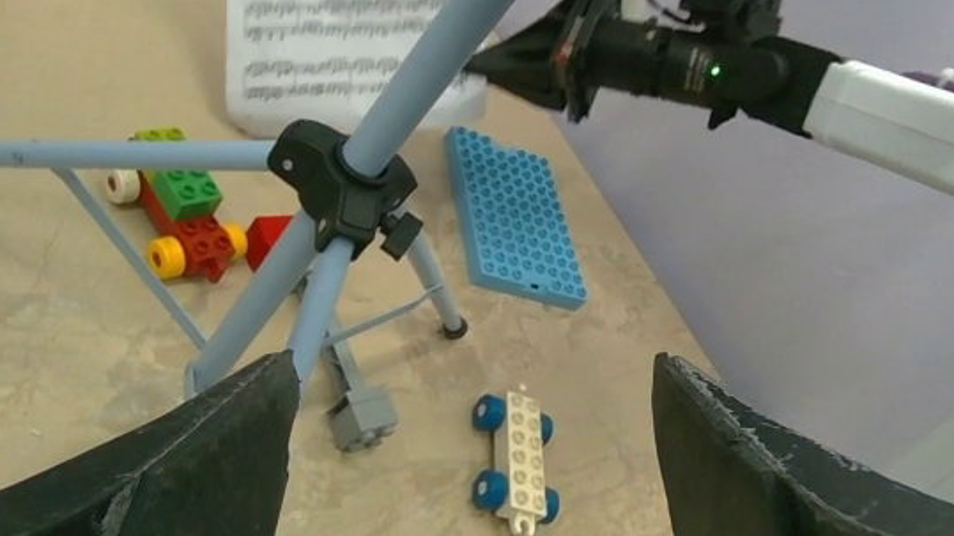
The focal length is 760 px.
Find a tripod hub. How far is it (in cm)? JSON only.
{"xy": [337, 176], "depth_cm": 30.5}
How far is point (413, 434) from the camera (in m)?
0.554
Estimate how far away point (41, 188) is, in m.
0.488
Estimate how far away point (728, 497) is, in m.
0.098
